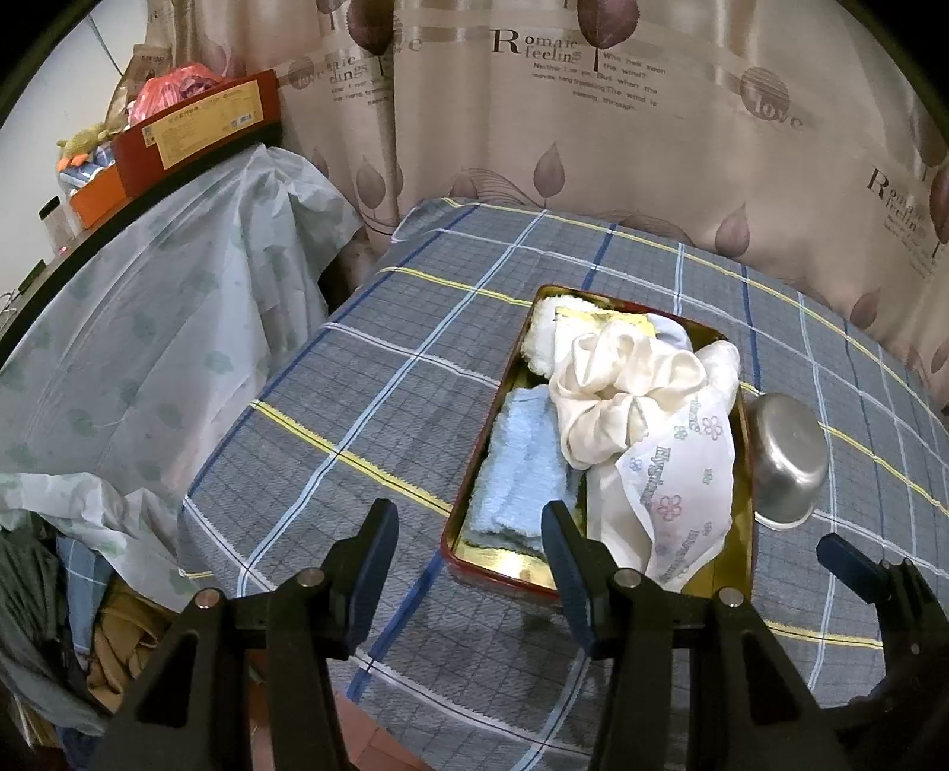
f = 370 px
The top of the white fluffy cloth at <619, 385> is nine centimetres above the table.
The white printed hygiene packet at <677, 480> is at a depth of fifteen centimetres.
